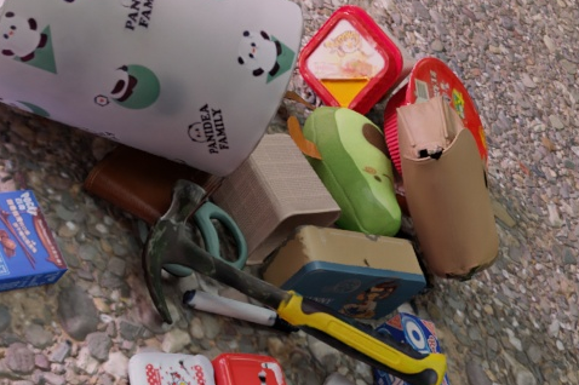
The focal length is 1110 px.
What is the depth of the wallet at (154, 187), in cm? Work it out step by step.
Edges: (111, 150), (209, 187)
True size ≈ 10.3 cm
Size in pixels = √((209 - 111)² + (187 - 150)²) = 105 px
Depth = focal length × true size / size in pixels = 1110 × 10.3 / 105 = 108.9 cm
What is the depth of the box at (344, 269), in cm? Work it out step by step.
Edges: (267, 262), (426, 287)
True size ≈ 16.8 cm
Size in pixels = √((426 - 267)² + (287 - 262)²) = 161 px
Depth = focal length × true size / size in pixels = 1110 × 16.8 / 161 = 115.8 cm
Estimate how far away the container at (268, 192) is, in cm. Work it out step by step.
Edges: (267, 133), (318, 226)
True size ≈ 11.0 cm
Size in pixels = √((318 - 267)² + (226 - 133)²) = 106 px
Depth = focal length × true size / size in pixels = 1110 × 11.0 / 106 = 115.2 cm
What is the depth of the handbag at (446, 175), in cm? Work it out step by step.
Edges: (430, 97), (465, 277)
True size ≈ 20.7 cm
Size in pixels = √((465 - 430)² + (277 - 97)²) = 183 px
Depth = focal length × true size / size in pixels = 1110 × 20.7 / 183 = 125.6 cm
